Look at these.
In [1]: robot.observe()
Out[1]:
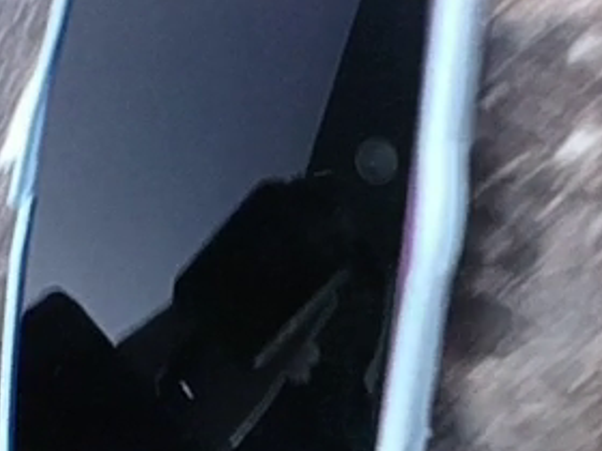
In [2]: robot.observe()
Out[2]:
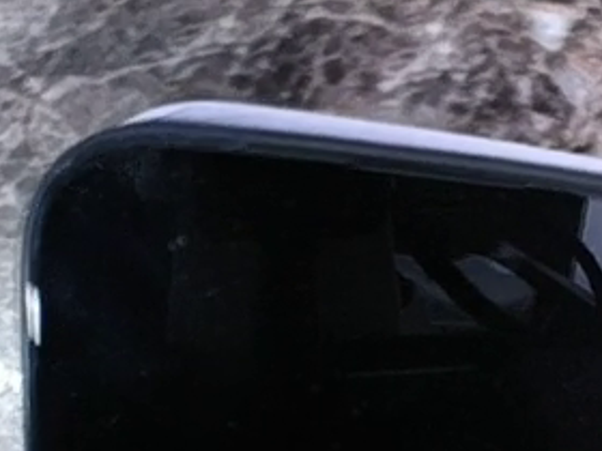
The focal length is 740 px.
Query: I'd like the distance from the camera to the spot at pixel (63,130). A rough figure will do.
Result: Estimated at 86 millimeters.
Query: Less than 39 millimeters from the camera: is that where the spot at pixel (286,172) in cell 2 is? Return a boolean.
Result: False
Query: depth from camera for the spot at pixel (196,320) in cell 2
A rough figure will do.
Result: Around 76 millimeters.
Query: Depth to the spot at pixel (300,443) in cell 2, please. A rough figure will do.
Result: Roughly 78 millimeters.
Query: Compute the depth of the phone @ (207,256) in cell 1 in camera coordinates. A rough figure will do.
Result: Depth: 109 millimeters.
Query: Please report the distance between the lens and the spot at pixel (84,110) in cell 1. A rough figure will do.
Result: The depth is 125 millimeters.
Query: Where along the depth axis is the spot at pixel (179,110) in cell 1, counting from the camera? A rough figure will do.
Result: It's 114 millimeters away.
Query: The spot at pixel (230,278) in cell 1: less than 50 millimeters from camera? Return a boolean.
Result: False
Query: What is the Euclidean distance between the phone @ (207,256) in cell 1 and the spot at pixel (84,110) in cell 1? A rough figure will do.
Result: Somewhere around 38 millimeters.
